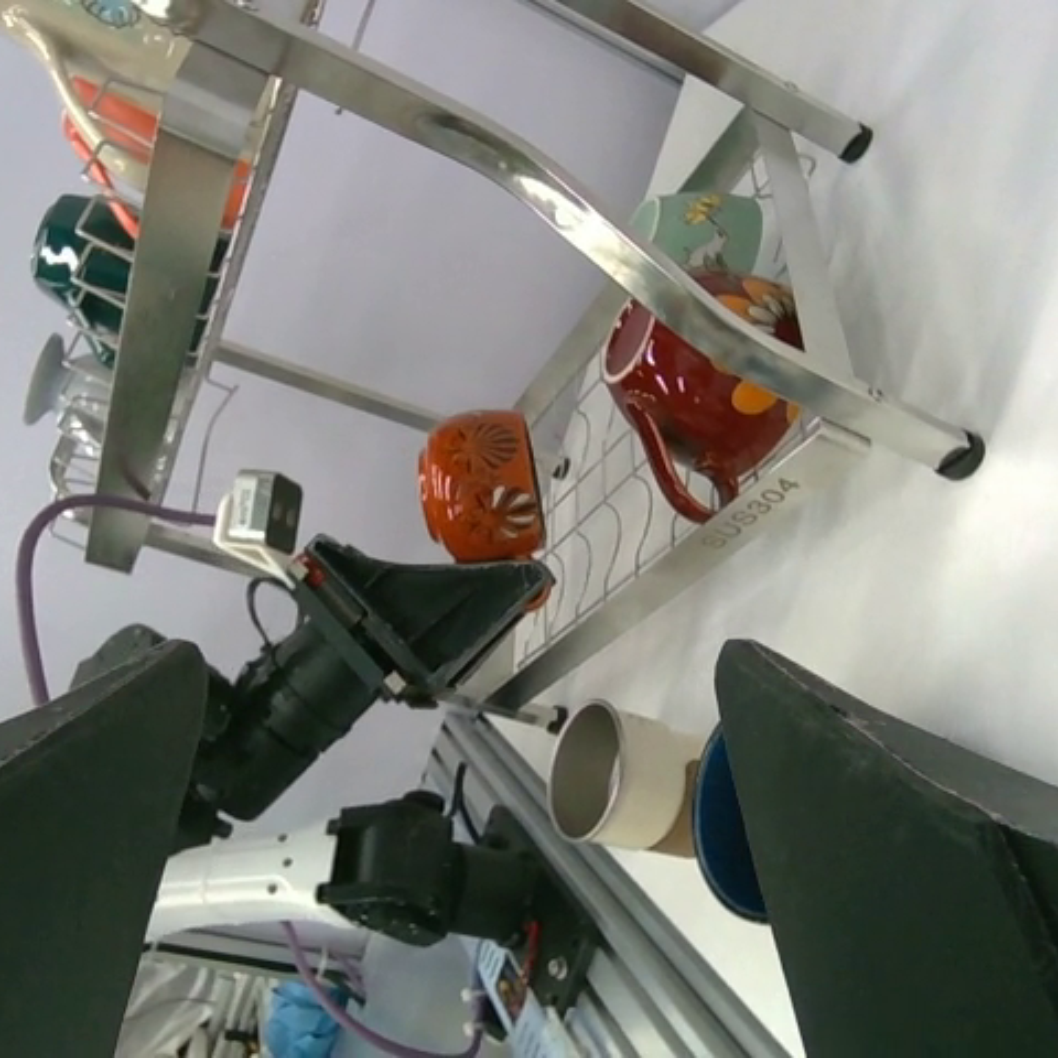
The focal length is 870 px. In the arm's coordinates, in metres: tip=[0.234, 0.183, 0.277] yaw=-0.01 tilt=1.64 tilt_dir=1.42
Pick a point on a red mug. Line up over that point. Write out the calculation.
Red mug: pixel (697, 417)
Spot straight below the gripper: right of the image
Gap right in the image ≈ -0.066 m
Gap up in the image ≈ 0.275 m
Image right, in the arm's axes = (cos(yaw), sin(yaw)) = (cos(-0.01), sin(-0.01)) = (1.000, -0.010)
Image up, in the arm's axes = (-sin(yaw), cos(yaw)) = (0.010, 1.000)
Move = gap right × image right + gap up × image up = -0.066 × (1.000, -0.010) + 0.275 × (0.010, 1.000) = (-0.063, 0.276) m
New position = tip + move = (0.234, 0.183) + (-0.063, 0.276) = (0.171, 0.459) m
Length of the move = √((-0.063)² + 0.276²) = 0.283 m
Lined up already (within 0.02 m)? 0.283 ≥ 0.02, so no
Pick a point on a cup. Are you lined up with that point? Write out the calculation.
Cup: pixel (620, 770)
Spot straight below the gripper: right of the image
Gap right in the image ≈ -0.201 m
Gap up in the image ≈ 0.152 m
Image right, in the arm's axes = (cos(yaw), sin(yaw)) = (cos(-0.01), sin(-0.01)) = (1.000, -0.010)
Image up, in the arm's axes = (-sin(yaw), cos(yaw)) = (0.010, 1.000)
Move = gap right × image right + gap up × image up = -0.201 × (1.000, -0.010) + 0.152 × (0.010, 1.000) = (-0.199, 0.154) m
New position = tip + move = (0.234, 0.183) + (-0.199, 0.154) = (0.035, 0.337) m
Length of the move = √((-0.199)² + 0.154²) = 0.252 m
Lined up (within 0.02 m)? 0.252 ≥ 0.02, so no
